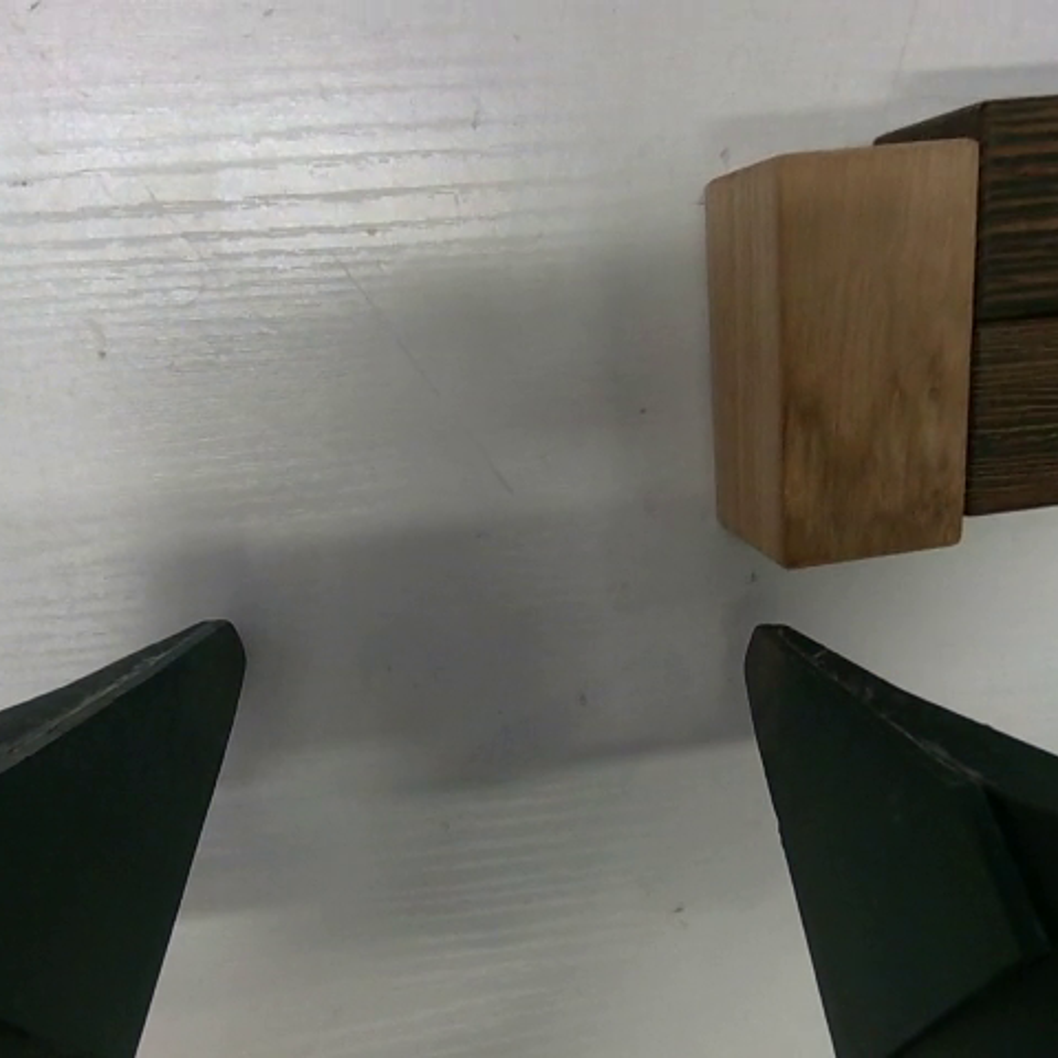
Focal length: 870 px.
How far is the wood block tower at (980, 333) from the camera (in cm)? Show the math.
Physical span ~ 5.8 cm
Edge pixels: (962, 110), (995, 512)
Apparent span = sqrt((995 - 962)**2 + (512 - 110)**2) = 403 px
Distance from the camera = focal length * physical span / apparent span = 870 * 5.8 / 403 = 12.5 cm
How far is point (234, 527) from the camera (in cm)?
14.4
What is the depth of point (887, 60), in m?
0.139
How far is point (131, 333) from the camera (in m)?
0.133
